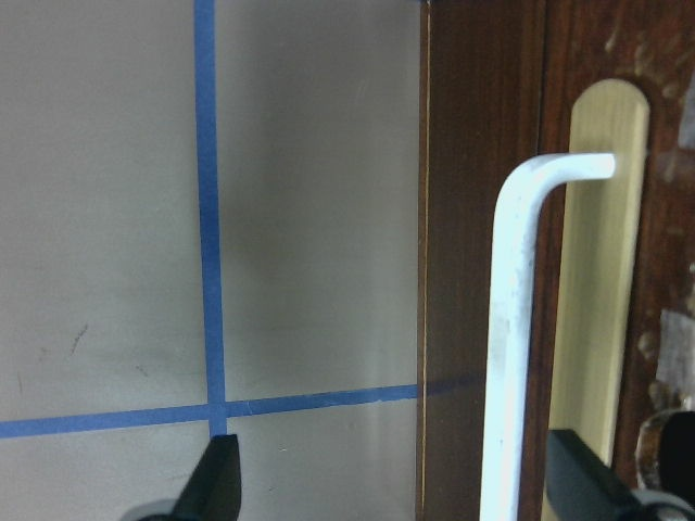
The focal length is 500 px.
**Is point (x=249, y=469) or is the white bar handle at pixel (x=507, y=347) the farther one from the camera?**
Point (x=249, y=469)

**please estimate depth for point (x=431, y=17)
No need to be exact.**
0.27 meters

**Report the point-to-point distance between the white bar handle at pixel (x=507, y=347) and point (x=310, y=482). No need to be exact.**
0.22 meters

